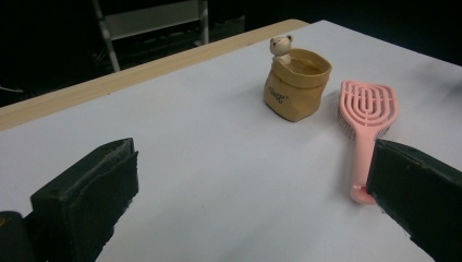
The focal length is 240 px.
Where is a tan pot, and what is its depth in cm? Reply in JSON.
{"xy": [295, 83], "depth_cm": 29.8}
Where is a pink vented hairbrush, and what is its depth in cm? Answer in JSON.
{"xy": [367, 103], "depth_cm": 33.2}
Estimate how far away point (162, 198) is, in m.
0.249
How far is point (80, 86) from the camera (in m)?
0.423
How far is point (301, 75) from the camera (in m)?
0.290
